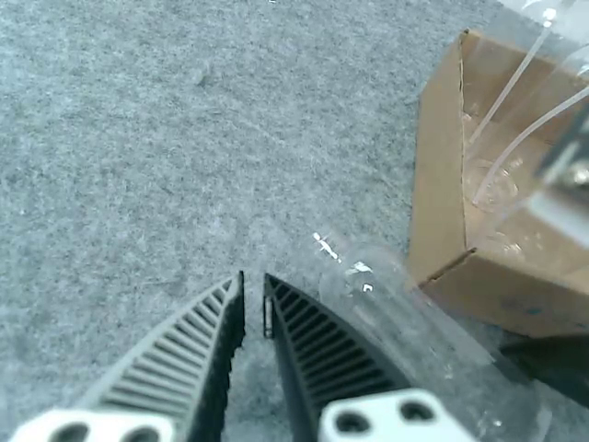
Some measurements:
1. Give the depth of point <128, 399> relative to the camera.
3.4 in
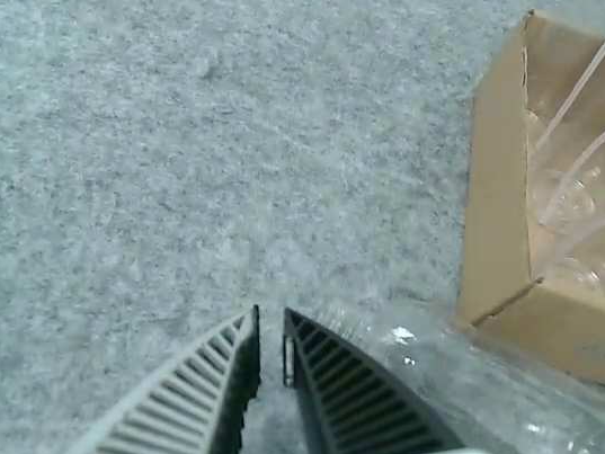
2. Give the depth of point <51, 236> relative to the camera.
8.0 in
